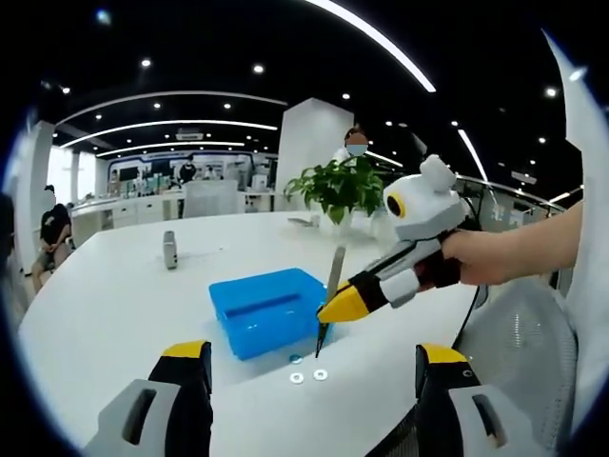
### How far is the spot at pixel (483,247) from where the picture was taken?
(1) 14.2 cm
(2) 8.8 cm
1

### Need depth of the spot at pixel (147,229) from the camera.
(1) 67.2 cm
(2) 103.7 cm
1

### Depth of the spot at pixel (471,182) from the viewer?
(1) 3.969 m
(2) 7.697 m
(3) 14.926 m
1

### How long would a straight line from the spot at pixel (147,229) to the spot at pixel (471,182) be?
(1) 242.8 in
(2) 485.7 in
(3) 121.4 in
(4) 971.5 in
1

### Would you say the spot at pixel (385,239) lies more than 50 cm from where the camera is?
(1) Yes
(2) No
1

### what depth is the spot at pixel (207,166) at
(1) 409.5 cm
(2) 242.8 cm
1

